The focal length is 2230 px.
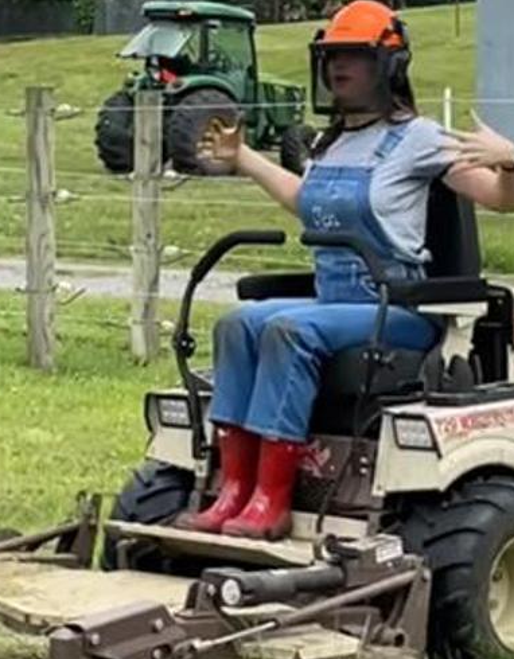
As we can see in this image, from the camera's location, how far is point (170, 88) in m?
23.6

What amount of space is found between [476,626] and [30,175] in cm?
611

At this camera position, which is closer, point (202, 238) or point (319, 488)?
point (319, 488)

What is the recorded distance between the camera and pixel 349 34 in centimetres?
599

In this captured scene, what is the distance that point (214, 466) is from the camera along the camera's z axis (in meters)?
6.16

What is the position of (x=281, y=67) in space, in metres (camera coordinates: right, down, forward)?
(0.41, -4.28, 36.41)

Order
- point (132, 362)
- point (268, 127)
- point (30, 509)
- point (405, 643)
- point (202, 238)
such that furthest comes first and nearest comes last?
1. point (268, 127)
2. point (202, 238)
3. point (132, 362)
4. point (30, 509)
5. point (405, 643)

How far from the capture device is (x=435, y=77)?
33850 mm

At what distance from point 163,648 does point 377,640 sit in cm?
63

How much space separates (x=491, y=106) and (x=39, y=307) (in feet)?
45.1

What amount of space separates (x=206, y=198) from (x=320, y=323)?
14.7 meters

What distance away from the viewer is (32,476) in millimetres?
8359

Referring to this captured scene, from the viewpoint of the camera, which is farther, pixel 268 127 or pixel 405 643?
pixel 268 127

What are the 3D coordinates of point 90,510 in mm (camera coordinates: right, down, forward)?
(-455, 496, 6159)

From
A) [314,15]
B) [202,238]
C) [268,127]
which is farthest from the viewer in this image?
[314,15]

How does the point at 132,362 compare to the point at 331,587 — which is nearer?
the point at 331,587

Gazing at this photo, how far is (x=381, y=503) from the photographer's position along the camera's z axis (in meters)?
5.70

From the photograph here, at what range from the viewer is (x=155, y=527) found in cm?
594

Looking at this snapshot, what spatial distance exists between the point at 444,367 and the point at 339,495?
1.51 ft

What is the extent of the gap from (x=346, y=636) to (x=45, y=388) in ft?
18.1

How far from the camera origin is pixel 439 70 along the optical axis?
1365 inches

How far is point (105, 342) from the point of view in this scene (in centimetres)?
1191

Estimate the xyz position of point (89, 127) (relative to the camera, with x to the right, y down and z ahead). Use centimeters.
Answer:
(-222, -268, 2959)
